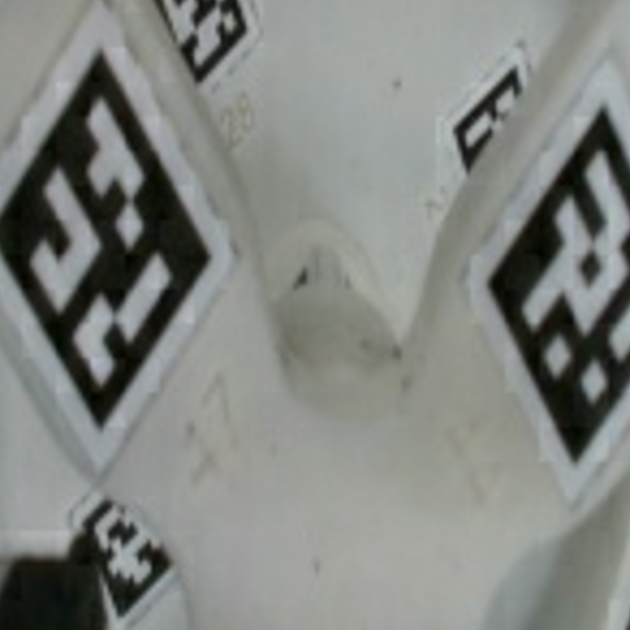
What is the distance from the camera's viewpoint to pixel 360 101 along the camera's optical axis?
18.4cm

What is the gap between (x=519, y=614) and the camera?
20.3 centimetres

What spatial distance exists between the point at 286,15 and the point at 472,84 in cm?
5.2

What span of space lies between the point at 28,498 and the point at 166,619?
0.04m

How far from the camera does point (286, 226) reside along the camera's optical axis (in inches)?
7.40

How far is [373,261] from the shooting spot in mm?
190

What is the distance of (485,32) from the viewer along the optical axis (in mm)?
182

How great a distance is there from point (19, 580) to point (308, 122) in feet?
0.40

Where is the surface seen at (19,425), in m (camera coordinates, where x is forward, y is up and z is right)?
(0.192, -0.017, -0.081)

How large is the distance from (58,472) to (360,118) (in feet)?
0.33

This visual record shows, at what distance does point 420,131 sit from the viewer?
0.608ft

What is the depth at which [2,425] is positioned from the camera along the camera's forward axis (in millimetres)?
191

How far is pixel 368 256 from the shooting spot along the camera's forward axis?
18.9 centimetres

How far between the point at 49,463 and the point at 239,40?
8.5 cm

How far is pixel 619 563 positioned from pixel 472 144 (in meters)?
0.08

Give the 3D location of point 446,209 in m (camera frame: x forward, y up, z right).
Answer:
(0.188, 0.017, 0.037)

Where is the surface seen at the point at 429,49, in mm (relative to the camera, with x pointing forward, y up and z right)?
(182, 41, 31)

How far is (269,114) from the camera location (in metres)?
0.18
